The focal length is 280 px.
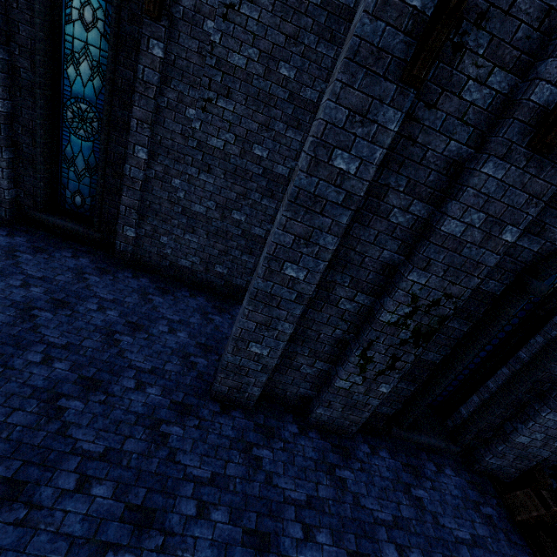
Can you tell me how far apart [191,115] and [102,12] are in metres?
2.45

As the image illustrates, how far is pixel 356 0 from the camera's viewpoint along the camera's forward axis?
498 centimetres

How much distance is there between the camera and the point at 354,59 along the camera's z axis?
275cm

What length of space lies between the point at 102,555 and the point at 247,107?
719cm

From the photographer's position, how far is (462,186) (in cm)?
335

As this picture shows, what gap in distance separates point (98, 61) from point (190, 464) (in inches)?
309

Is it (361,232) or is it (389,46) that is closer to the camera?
(389,46)

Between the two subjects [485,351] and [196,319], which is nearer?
[485,351]

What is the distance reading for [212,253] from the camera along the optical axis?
7285 mm

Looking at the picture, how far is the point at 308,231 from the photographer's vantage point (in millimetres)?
3555

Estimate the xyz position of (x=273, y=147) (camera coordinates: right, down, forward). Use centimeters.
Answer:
(-10, -287, 610)

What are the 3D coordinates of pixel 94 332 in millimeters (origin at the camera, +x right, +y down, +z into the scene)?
(-3509, 1020, 5309)

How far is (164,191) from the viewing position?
6.59 m

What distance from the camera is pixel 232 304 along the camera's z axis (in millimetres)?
7758

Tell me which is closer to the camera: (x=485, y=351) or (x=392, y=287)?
(x=392, y=287)

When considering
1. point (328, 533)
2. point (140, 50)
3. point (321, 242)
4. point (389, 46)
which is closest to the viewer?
point (389, 46)

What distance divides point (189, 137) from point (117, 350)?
461 centimetres

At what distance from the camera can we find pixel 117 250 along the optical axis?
7.23 m

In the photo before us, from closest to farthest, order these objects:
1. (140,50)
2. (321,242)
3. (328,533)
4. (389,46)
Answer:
(389,46) < (321,242) < (328,533) < (140,50)

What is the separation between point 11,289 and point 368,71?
7025mm

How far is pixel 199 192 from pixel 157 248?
191 centimetres

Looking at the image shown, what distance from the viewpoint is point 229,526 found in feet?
11.8

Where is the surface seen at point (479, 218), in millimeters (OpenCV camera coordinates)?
(2470, -745, 3430)
